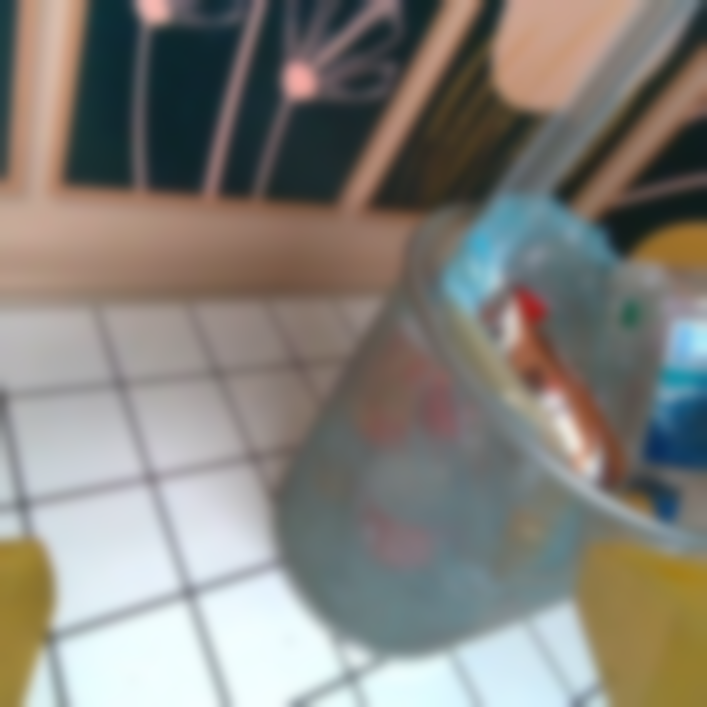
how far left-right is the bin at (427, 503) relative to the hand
right 68 mm
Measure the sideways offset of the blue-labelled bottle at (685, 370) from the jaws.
right 213 mm
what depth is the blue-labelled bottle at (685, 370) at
about 328 mm
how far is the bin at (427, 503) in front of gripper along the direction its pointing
about 198 mm
